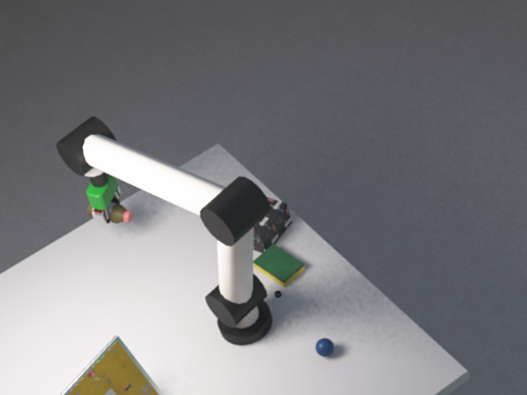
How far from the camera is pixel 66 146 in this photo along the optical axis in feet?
7.905

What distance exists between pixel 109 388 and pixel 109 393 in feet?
0.036

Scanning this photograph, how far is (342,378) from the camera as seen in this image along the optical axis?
231.7 centimetres

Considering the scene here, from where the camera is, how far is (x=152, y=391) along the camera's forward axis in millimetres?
2352

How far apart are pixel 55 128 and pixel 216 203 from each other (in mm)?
2585

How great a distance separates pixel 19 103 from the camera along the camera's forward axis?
184.87 inches

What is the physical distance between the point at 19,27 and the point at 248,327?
10.445 feet

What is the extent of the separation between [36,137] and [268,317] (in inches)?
91.54

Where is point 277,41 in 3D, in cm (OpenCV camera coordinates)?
(6.4, -68.8, 459.6)

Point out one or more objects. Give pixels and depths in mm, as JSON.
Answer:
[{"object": "ball", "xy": [324, 347], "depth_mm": 2341}]

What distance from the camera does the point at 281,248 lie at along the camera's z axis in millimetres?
2608

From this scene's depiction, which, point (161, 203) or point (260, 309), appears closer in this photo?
point (260, 309)

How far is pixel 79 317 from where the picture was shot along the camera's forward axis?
262.6cm

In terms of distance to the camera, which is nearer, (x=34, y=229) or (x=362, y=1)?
(x=34, y=229)

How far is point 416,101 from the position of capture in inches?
161.52

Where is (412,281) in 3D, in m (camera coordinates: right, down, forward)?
(0.496, 0.277, 3.459)

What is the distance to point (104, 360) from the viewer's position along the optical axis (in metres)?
2.269

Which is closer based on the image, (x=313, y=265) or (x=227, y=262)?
(x=227, y=262)
